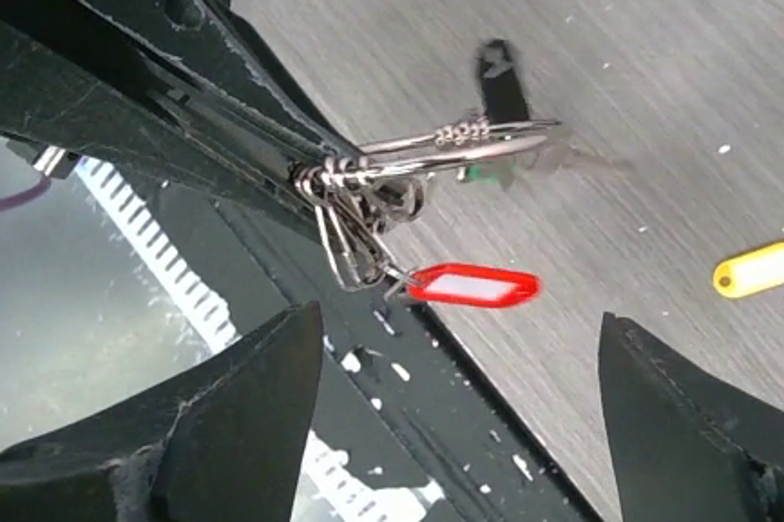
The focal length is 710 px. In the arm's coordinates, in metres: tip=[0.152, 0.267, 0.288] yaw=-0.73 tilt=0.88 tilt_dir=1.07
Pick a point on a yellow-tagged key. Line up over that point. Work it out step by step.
Yellow-tagged key: at (757, 269)
Going straight down, the gripper lands at: (589, 261)
Offset right in the picture ≈ 0.091 m
Offset up in the picture ≈ -0.002 m
Picture right, in the arm's axes = (cos(yaw), sin(yaw)) = (cos(-0.73), sin(-0.73)) = (0.745, -0.667)
Picture up, in the arm's axes = (-sin(yaw), cos(yaw)) = (0.667, 0.745)
Move = offset right * picture right + offset up * picture up = 0.091 * (0.745, -0.667) + (-0.002) * (0.667, 0.745) = (0.066, -0.062) m
Target = tip + move = (0.152, 0.267) + (0.066, -0.062) = (0.218, 0.205) m
Length of the move = sqrt(0.066^2 + (-0.062)^2) = 0.091 m
Lined up before the move (within 0.02 m)? 0.091 >= 0.02, so no
